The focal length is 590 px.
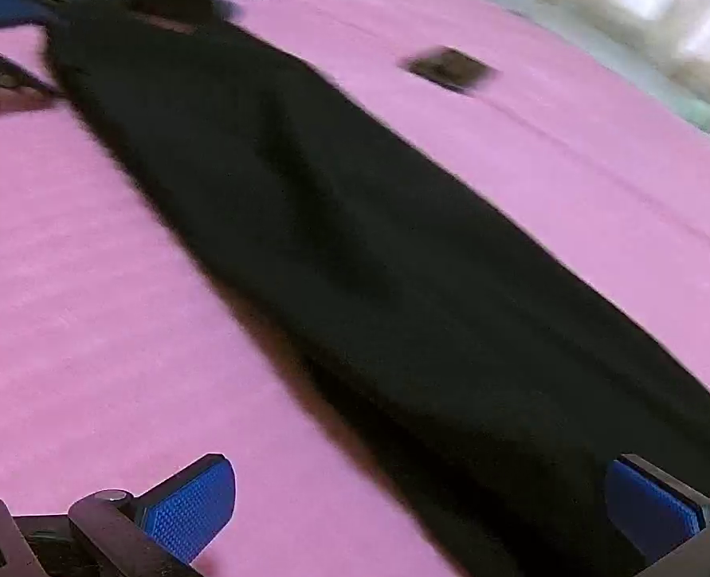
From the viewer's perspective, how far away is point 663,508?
0.096 metres

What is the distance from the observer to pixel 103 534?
8.0 centimetres

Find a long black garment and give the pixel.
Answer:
[416,284]

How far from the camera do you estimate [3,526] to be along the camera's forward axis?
0.247 feet

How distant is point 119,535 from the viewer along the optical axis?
0.263 feet

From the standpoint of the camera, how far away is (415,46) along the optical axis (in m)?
0.720

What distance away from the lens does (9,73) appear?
0.308 metres

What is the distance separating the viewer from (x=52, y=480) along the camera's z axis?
17.2cm
